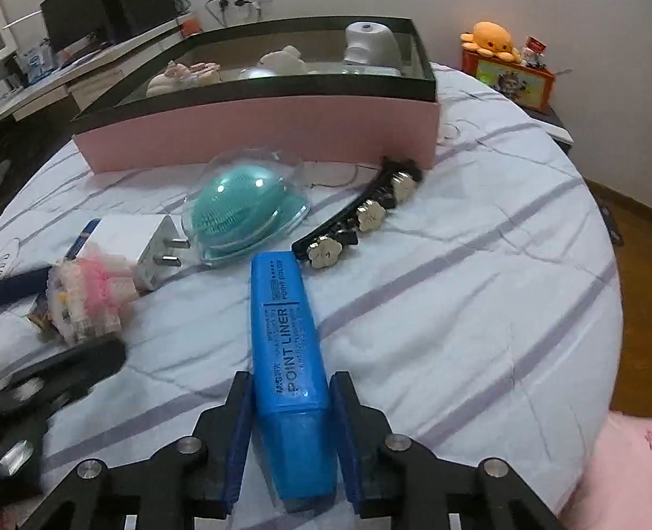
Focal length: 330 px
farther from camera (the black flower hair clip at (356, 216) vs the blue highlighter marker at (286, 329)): The black flower hair clip
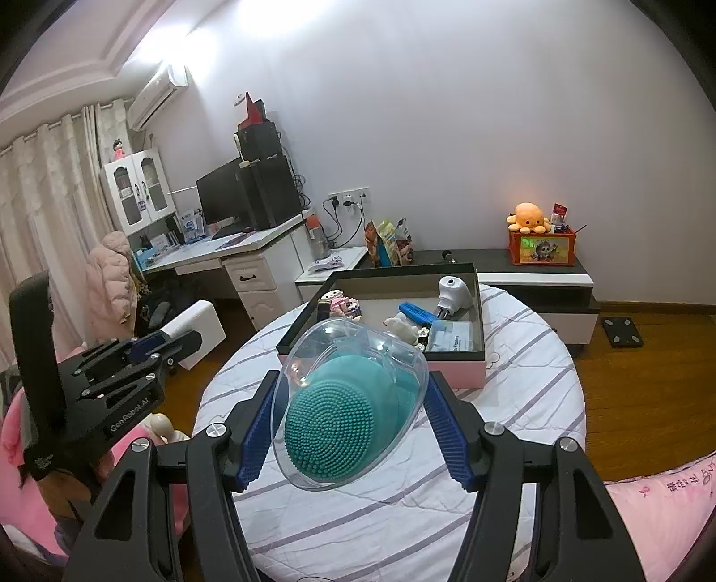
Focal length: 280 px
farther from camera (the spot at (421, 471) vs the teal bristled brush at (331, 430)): The spot at (421, 471)
